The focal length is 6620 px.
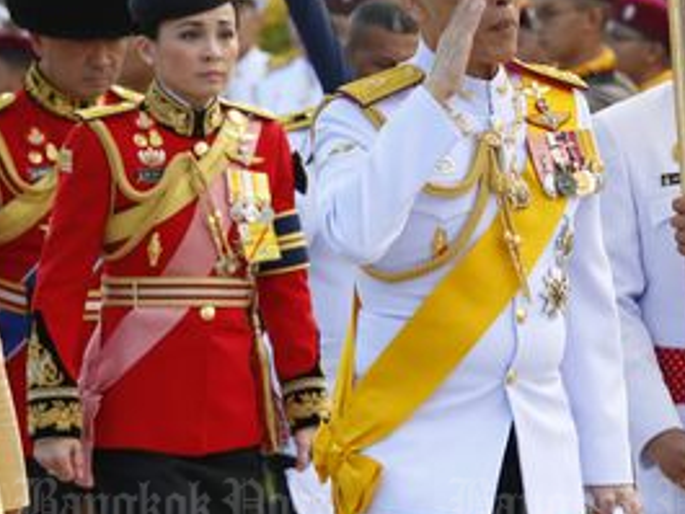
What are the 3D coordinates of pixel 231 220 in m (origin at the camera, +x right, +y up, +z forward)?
(-0.25, 0.08, 15.15)

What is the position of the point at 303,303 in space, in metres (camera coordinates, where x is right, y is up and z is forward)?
(-0.09, -0.11, 15.33)

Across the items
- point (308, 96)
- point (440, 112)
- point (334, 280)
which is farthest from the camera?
point (308, 96)

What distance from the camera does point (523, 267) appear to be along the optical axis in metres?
13.3

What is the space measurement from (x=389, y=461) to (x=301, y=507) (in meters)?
2.48

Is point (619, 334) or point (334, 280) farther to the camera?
point (334, 280)

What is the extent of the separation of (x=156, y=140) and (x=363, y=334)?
165cm

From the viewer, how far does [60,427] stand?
48.5 feet

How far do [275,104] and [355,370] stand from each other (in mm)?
14977

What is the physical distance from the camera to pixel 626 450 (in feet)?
45.1

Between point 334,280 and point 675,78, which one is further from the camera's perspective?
point 334,280

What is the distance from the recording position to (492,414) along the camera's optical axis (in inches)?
523

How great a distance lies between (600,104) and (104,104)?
6625mm

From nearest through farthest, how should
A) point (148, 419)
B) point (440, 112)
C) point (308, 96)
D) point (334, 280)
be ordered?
1. point (440, 112)
2. point (148, 419)
3. point (334, 280)
4. point (308, 96)

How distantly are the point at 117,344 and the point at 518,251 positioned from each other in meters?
1.89

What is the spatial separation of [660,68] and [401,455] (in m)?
9.38

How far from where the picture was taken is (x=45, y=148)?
1633 cm

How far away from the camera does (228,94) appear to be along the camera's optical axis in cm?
2936

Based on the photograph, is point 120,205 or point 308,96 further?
point 308,96

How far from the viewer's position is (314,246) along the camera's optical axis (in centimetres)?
1942

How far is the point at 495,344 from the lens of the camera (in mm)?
13267

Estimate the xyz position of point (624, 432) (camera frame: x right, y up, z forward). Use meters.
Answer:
(0.59, -0.36, 13.74)

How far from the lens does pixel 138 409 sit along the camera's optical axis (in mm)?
14878
